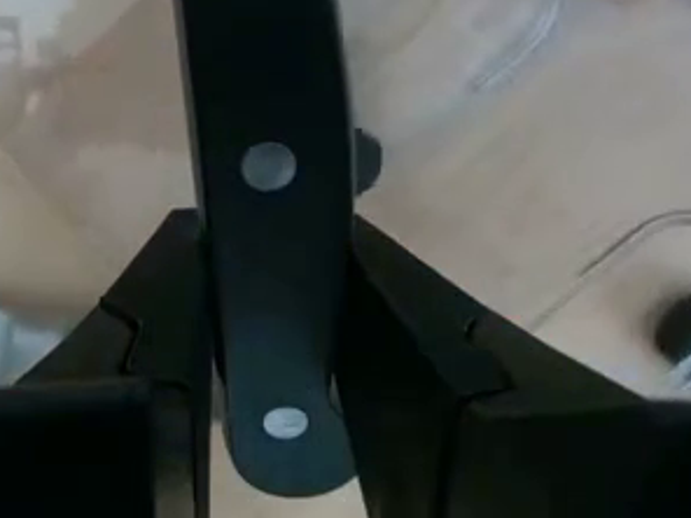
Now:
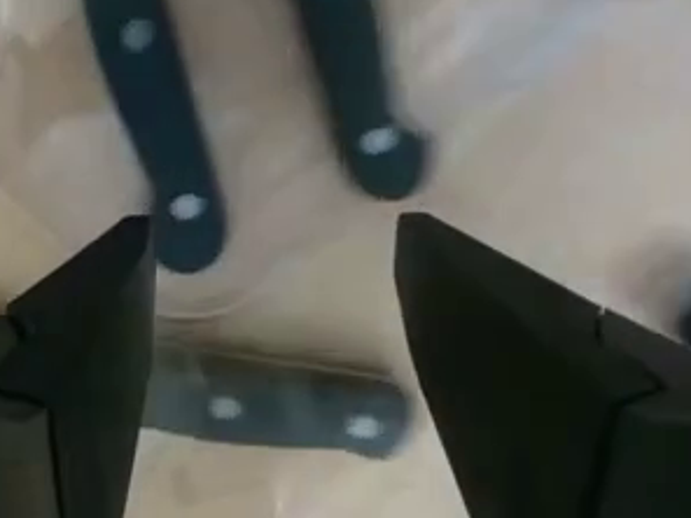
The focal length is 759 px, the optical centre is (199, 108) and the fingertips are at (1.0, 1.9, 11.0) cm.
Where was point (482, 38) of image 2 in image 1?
[458, 74]
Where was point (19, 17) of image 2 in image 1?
[65, 32]
